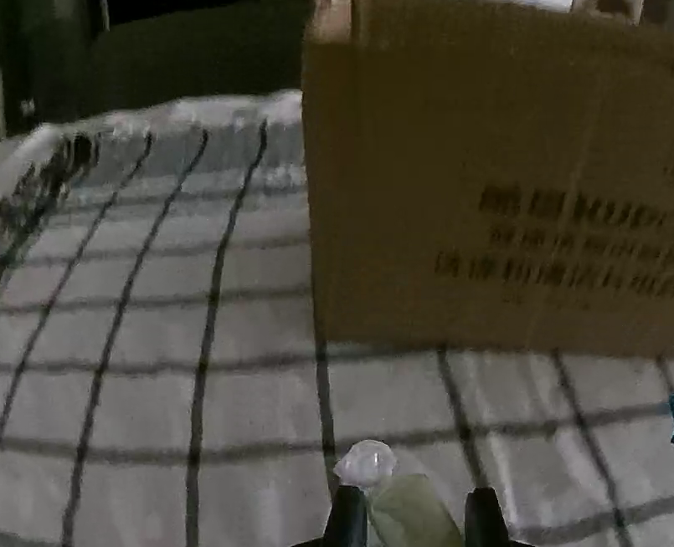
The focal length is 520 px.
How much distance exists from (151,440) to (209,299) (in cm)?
9.7

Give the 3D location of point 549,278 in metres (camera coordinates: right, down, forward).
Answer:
(0.091, 0.000, 0.209)

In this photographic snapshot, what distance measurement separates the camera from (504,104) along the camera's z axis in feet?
0.541

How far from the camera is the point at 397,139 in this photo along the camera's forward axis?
18.0 centimetres

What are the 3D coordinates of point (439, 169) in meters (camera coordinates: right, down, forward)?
(0.036, -0.039, 0.185)

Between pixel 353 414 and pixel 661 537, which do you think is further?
pixel 353 414

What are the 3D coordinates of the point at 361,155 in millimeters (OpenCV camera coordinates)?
(8, -44, 186)

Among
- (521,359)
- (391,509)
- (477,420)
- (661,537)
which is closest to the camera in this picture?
(391,509)

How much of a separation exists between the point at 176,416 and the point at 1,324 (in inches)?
6.71

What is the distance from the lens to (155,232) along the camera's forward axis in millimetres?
355

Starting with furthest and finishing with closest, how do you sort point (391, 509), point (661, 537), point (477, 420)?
point (477, 420) → point (661, 537) → point (391, 509)

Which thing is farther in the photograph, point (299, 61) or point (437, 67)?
point (299, 61)

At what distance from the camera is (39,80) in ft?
4.743

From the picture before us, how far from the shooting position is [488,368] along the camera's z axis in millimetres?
236

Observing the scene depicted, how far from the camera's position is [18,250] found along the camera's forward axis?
363mm

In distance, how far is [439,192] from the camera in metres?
0.192

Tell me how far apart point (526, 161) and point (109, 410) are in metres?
0.215

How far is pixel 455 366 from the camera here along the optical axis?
0.237 m

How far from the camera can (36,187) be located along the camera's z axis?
44.7 cm

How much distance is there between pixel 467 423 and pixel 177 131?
44.0 centimetres

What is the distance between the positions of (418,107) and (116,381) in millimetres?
192

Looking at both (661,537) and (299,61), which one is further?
(299,61)

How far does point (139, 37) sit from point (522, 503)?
27.90 inches
